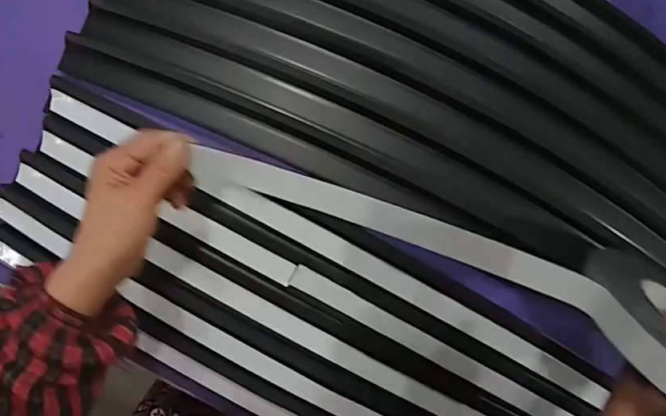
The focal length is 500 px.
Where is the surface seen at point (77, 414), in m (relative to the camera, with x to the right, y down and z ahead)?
(-0.172, 0.148, 0.290)

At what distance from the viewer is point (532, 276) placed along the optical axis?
28.7 cm

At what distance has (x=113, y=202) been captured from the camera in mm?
285

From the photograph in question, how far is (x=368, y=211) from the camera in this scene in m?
0.295

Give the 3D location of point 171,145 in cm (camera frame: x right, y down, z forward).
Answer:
(-10.3, -4.1, 30.4)

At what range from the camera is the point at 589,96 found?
401 millimetres

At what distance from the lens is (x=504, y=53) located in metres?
0.395

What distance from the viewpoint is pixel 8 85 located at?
395 millimetres

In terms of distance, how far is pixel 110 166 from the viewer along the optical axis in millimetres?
286

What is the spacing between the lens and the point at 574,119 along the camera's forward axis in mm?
400

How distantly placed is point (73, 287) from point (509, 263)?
0.273m

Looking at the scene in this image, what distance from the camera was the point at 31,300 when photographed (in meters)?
0.267

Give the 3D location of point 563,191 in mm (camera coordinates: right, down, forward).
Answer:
(206, -15, 401)

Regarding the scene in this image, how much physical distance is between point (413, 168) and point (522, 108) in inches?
4.48
